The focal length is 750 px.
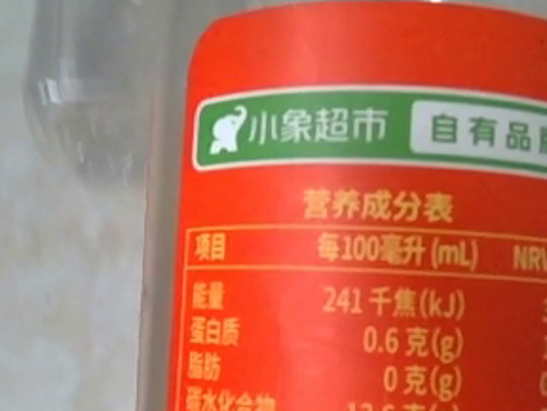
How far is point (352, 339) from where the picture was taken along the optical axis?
0.197 feet

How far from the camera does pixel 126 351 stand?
290 millimetres

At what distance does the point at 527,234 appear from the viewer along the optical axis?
6.2cm

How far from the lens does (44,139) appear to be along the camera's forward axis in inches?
13.30

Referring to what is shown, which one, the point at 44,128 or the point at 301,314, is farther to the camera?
the point at 44,128

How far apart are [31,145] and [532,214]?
303mm

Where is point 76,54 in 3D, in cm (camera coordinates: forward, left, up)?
(36.1, 8.8, 6.8)

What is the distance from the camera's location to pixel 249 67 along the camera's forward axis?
0.226 ft

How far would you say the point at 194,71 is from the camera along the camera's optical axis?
0.246 feet

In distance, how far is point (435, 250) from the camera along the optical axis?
0.061m

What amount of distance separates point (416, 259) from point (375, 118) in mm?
12

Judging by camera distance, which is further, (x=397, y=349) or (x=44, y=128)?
(x=44, y=128)

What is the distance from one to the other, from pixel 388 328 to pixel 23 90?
1.063 ft

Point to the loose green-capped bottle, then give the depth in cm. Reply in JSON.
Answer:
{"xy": [101, 19], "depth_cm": 36.9}

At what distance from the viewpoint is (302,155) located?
0.211ft

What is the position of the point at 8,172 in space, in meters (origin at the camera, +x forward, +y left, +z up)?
(0.331, 0.110, 0.013)
